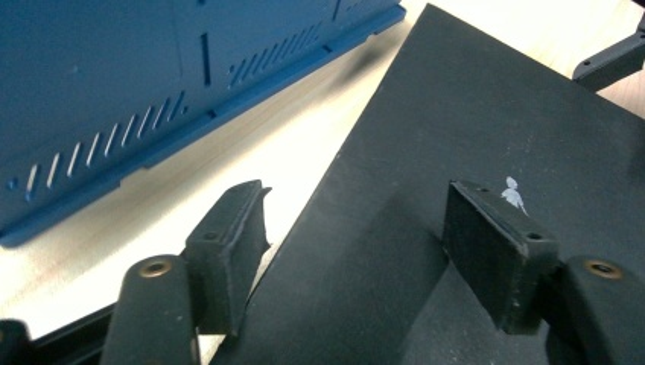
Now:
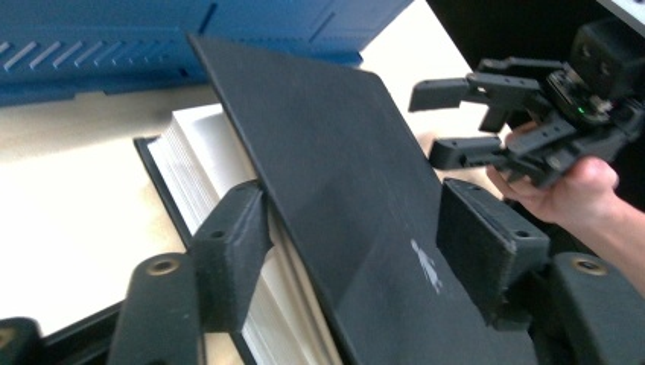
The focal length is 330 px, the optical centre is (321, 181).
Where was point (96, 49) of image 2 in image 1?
[115, 134]
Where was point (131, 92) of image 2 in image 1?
[170, 155]
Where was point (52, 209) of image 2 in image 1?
hidden
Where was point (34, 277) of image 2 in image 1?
out of view
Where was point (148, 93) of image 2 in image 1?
[186, 150]
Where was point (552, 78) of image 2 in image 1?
out of view
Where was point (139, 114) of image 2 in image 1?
[183, 176]
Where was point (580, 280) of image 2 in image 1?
on the gripper
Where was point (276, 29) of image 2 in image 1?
[287, 26]
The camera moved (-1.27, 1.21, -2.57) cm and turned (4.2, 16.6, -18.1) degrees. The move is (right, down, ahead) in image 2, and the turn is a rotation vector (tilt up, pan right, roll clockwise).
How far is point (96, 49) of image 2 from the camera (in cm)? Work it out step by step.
In image 1: (115, 134)
Lens distortion: small
Corrected for the turn = (115, 134) rotated by (-4.2, -16.6, 18.1) degrees = (-14, 55)
Parallax in x = -14 − 96 = -110 px
Pixels from centre = -14 − 321 = -335 px
Depth = (focal length × move right − pixels from centre × move ahead) ÷ parallax = (330 × (-1.27) − (-335) × (-2.57)) ÷ (-110) = (-419.1 − 860.95) ÷ (-110) = -1280.05 ÷ (-110) = 11.6 cm
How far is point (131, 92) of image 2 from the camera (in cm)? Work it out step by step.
In image 1: (170, 155)
Lens distortion: small
Corrected for the turn = (170, 155) rotated by (-4.2, -16.6, 18.1) degrees = (53, 105)
Parallax in x = 53 − 131 = -78 px
Pixels from centre = 53 − 321 = -268 px
Depth = (focal length × move right − pixels from centre × move ahead) ÷ parallax = (330 × (-1.27) − (-268) × (-2.57)) ÷ (-78) = (-419.1 − 688.76) ÷ (-78) = -1107.86 ÷ (-78) = 14.2 cm
